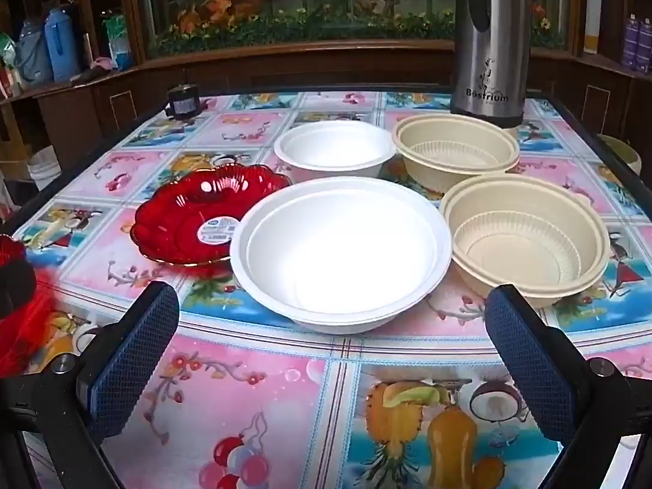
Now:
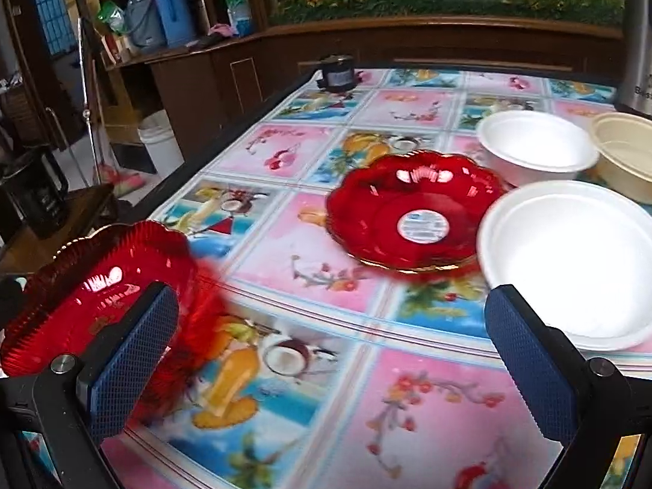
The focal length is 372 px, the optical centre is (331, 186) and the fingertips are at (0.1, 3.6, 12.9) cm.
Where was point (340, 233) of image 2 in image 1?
[143, 239]
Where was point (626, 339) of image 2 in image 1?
[367, 316]
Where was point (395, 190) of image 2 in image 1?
[201, 201]
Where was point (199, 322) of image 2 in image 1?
[35, 318]
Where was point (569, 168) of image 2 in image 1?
[355, 167]
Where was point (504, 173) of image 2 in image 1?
[295, 178]
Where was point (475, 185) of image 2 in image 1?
[268, 190]
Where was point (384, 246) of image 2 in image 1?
[183, 249]
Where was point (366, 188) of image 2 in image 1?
[174, 201]
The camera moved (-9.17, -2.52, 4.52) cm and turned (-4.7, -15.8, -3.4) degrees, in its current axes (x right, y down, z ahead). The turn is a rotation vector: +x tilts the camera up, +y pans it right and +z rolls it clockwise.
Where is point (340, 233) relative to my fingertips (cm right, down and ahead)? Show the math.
Same point in image 1: (143, 239)
Lens distortion: too large to triangulate
Estimated depth ≈ 30.2 cm
Right of the camera = (x − centre x) × depth ÷ focal length = (340 − 331) × 30.2 ÷ 372 = 0.7 cm
Down from the camera = (y − centre y) × depth ÷ focal length = (233 − 186) × 30.2 ÷ 372 = 3.8 cm
Offset = (right, down, depth) − fingertips = (0.7, 3.8, 30.2) − (0.1, 3.6, 12.9) = (0.6, 0.2, 17.3) cm
Is that point where the fingertips would close? no
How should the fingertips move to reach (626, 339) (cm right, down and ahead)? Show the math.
Same point in image 1: (367, 316)
Lens distortion: too large to triangulate
Estimated depth ≈ 14.0 cm
Right of the camera ≈ 15.9 cm
Down from the camera ≈ 8.3 cm
Offset = (right, down, depth) − fingertips = (15.9, 8.3, 14.0) − (0.1, 3.6, 12.9) = (15.8, 4.7, 1.1) cm
Is that point where the fingertips would close? no
